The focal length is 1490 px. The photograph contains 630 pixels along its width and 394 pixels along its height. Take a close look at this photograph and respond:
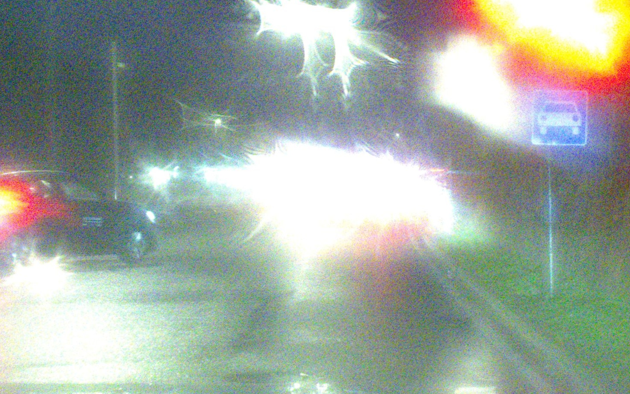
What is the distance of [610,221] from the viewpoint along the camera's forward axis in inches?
637

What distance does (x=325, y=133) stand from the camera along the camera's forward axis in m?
77.4

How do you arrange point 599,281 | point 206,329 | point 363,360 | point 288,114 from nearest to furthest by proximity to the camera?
point 363,360 < point 206,329 < point 599,281 < point 288,114

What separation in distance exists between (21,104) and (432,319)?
1241 centimetres

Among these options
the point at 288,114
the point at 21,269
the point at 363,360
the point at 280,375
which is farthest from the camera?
the point at 288,114

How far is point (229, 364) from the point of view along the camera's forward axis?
39.1 feet

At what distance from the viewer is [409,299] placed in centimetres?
1841

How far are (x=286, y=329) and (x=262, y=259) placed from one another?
62.7 metres

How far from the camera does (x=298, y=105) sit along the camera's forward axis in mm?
77242

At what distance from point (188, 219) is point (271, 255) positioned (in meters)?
36.4

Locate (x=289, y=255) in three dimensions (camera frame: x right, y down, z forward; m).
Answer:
(-1.31, 3.01, 77.33)

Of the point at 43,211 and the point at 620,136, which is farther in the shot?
the point at 43,211

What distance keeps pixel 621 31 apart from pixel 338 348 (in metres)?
5.21

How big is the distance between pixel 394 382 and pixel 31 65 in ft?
54.3

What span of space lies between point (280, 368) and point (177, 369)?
83cm

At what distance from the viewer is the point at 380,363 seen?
1205 cm

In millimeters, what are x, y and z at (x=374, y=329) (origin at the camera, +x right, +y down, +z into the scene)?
(604, 1320, 14964)

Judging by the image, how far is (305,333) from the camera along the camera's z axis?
47.1 feet

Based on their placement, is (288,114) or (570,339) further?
(288,114)

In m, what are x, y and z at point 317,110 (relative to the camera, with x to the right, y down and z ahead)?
(0.13, -4.46, 77.22)

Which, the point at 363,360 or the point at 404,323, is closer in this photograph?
the point at 363,360

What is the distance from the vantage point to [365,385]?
10695mm

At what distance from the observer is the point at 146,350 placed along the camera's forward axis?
517 inches
